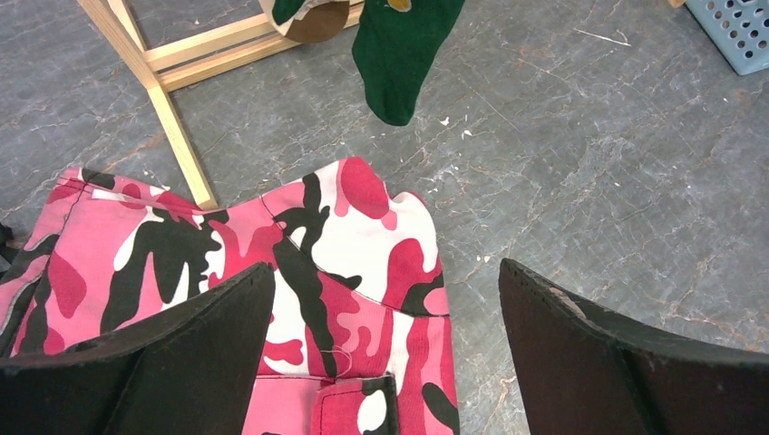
Should the hand be moved left or right to match up with the pink camouflage cloth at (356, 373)? -> Left
The dark green sock at (402, 36) within 200 millimetres of the fingers' ends? -> Yes
How far should the end effector advance along its axis to be level with the pink camouflage cloth? -> 13 millimetres
